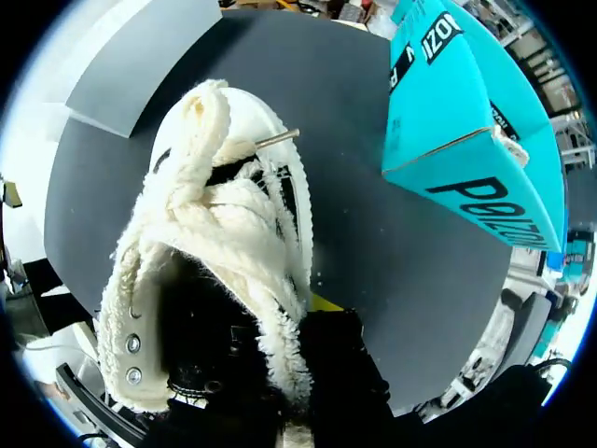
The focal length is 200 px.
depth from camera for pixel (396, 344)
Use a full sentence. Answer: In camera coordinates, pixel (396, 344) has a depth of 22.6 cm.
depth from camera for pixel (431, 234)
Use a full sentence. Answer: In camera coordinates, pixel (431, 234) has a depth of 22.2 cm.
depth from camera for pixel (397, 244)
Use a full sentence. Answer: In camera coordinates, pixel (397, 244) has a depth of 22.0 cm.
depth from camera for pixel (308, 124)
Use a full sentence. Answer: In camera coordinates, pixel (308, 124) has a depth of 21.1 cm.
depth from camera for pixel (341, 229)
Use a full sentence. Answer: In camera coordinates, pixel (341, 229) has a depth of 21.5 cm.
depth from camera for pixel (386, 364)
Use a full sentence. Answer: In camera coordinates, pixel (386, 364) has a depth of 22.7 cm.
